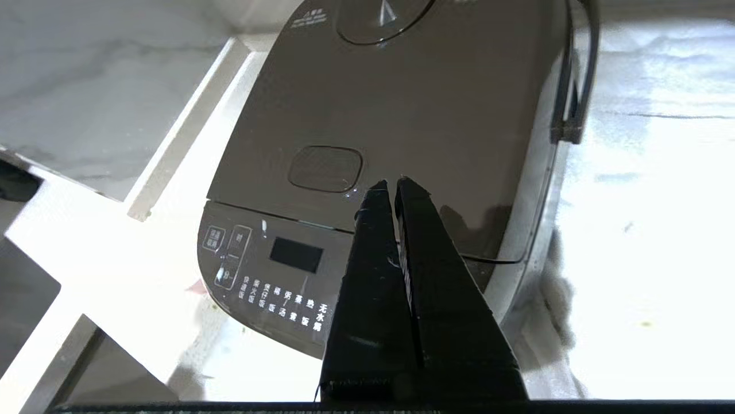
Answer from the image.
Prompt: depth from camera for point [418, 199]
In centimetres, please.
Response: approximately 12 cm

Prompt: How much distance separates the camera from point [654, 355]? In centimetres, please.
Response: approximately 28 cm

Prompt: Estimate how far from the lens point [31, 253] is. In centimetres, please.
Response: approximately 78 cm

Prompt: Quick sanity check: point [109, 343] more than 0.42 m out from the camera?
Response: yep

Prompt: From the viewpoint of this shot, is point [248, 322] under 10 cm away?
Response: nope

